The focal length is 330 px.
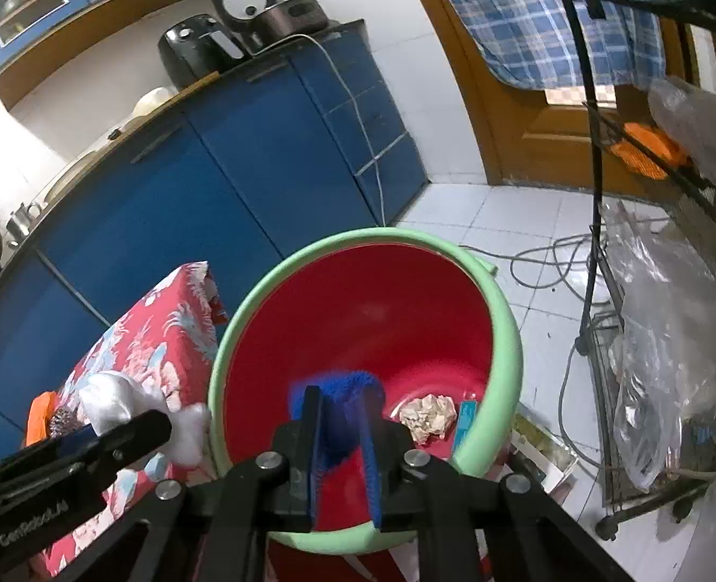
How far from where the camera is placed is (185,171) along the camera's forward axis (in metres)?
0.678

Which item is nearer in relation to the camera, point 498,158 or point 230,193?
point 230,193

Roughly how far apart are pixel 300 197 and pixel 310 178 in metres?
0.071

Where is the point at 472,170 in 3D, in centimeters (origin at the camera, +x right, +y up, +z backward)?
(47.6, 50.0, -123.8)

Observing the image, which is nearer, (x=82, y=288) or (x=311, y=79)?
(x=82, y=288)

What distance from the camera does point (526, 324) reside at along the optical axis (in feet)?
2.491

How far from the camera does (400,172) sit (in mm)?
1246

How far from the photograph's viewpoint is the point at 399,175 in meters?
1.243

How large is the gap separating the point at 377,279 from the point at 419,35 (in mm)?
1081

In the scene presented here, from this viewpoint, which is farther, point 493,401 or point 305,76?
point 305,76

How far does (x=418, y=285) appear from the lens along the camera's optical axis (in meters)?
0.294

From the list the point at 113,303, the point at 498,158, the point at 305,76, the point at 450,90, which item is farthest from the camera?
the point at 498,158

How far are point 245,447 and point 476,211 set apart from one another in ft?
3.724

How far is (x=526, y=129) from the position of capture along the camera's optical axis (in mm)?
947

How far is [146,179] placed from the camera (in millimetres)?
610

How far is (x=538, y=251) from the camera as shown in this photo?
896 millimetres

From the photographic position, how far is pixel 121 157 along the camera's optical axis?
55.3cm

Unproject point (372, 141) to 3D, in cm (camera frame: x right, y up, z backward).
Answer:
(5.7, 54.7, -111.3)

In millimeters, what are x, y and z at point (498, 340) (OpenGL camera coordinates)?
(72, -24, -157)

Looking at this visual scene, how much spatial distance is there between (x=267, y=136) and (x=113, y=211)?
45.6cm

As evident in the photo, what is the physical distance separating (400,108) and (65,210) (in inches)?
47.24

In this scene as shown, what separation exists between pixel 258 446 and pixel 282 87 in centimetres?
92.7

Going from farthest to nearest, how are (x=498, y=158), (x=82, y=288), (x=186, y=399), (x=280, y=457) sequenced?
1. (x=498, y=158)
2. (x=82, y=288)
3. (x=186, y=399)
4. (x=280, y=457)
